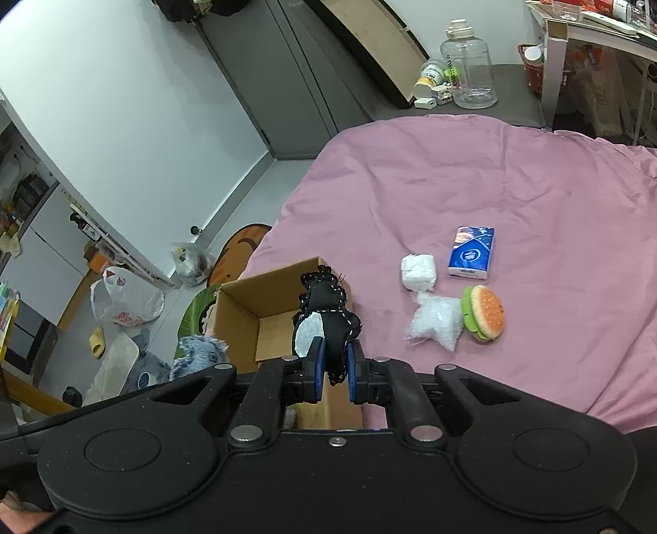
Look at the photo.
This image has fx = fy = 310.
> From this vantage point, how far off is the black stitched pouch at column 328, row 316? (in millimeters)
150
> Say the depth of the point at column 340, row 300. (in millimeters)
154
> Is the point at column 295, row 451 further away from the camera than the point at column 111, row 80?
no
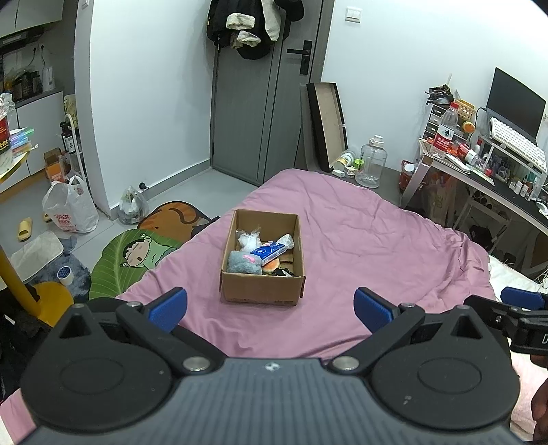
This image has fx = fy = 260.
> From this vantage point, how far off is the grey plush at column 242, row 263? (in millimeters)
464
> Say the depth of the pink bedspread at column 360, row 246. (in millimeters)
665
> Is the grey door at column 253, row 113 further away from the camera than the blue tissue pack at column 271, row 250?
yes
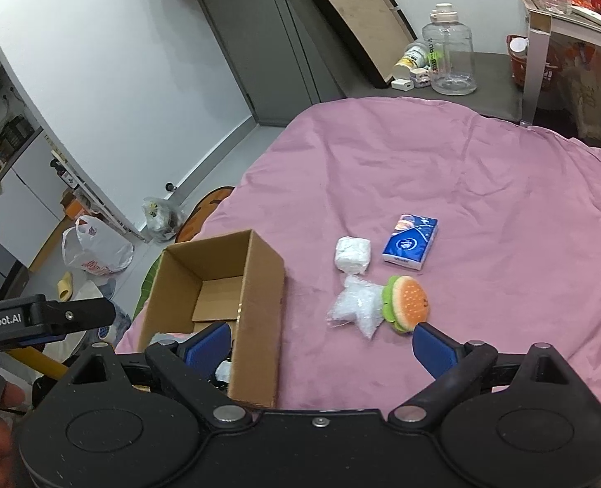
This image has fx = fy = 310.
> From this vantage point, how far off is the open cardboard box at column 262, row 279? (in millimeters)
340
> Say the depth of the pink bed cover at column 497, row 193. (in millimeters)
365
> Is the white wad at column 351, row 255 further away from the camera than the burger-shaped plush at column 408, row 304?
yes
